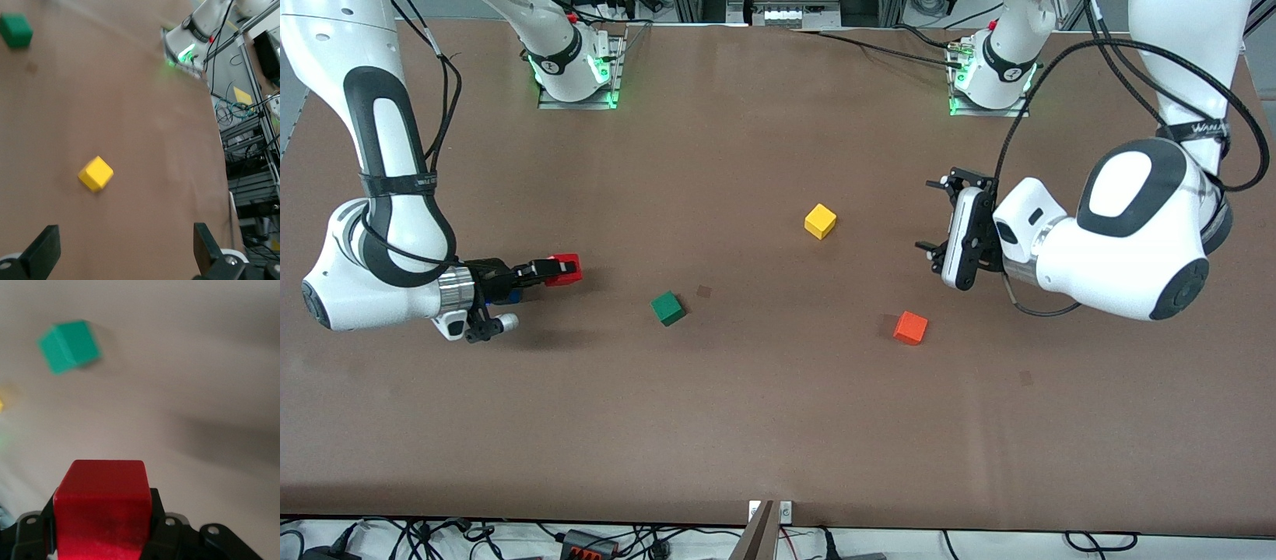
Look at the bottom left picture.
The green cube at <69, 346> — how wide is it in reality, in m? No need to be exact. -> 0.07
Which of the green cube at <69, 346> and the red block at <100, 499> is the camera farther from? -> green cube
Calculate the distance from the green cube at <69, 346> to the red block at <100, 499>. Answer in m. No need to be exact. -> 0.20
